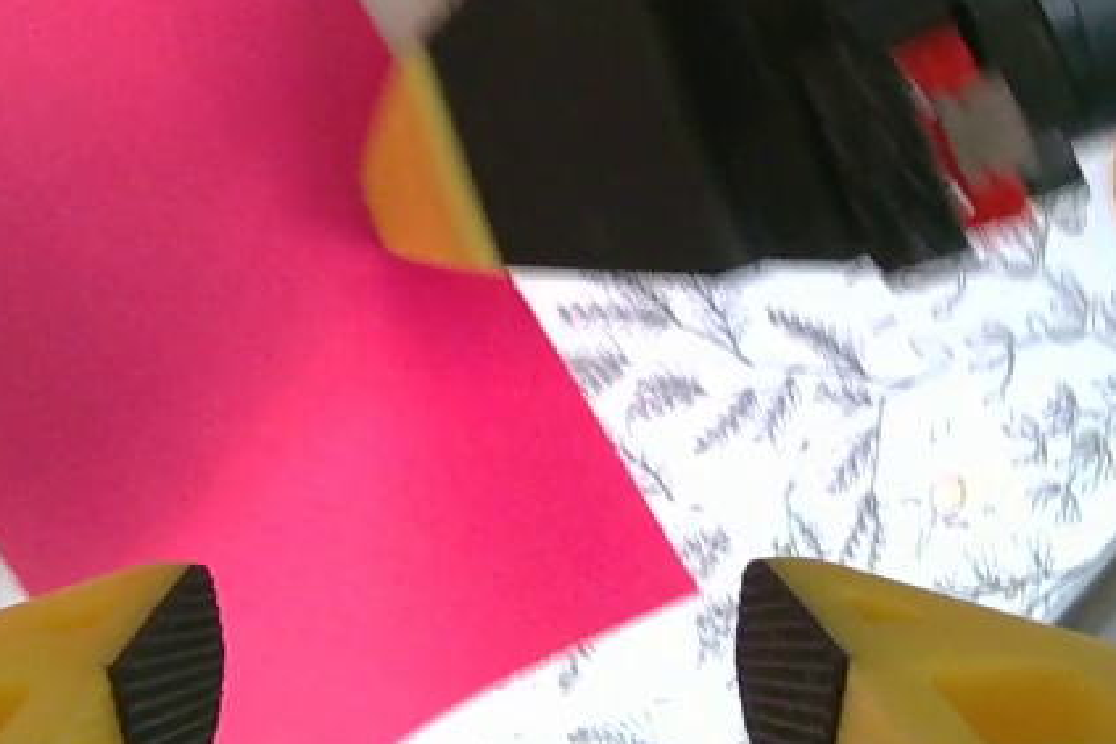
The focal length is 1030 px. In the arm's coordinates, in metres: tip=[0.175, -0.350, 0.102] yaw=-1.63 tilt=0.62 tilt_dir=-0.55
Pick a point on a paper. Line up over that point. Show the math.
Paper: pixel (56, 69)
Spot straight below the gripper: (312, 474)
Error right in the picture ≈ -0.042 m
Error up in the picture ≈ 0.068 m
Picture right, in the arm's axes = (cos(yaw), sin(yaw)) = (cos(-1.63), sin(-1.63)) = (-0.059, -0.998)
Picture up, in the arm's axes = (-sin(yaw), cos(yaw)) = (0.998, -0.059)
Move = error right × picture right + error up × picture up = -0.042 × (-0.059, -0.998) + 0.068 × (0.998, -0.059) = (0.070, 0.038) m
New position = tip + move = (0.175, -0.350) + (0.070, 0.038) = (0.245, -0.312) m
Distance to move = √(0.070² + 0.038²) = 0.080 m
Lined up before moving (within 0.02 m)? 0.080 ≥ 0.02, so no
